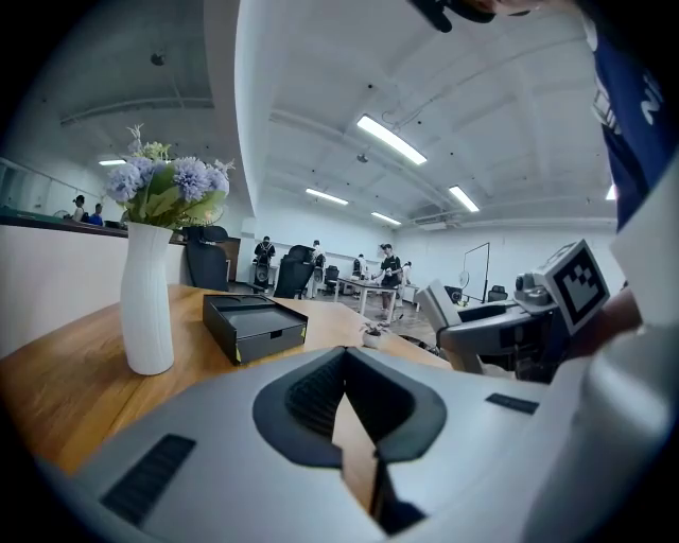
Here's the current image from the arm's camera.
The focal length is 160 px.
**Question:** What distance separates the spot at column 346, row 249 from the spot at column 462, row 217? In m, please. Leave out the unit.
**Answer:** 3.87

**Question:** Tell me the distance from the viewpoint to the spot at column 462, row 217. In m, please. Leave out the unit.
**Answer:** 4.05

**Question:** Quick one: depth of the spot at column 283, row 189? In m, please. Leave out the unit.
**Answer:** 4.62

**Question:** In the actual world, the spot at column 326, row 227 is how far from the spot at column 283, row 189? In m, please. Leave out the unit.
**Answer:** 1.86

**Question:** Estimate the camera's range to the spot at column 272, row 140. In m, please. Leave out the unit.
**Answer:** 2.70

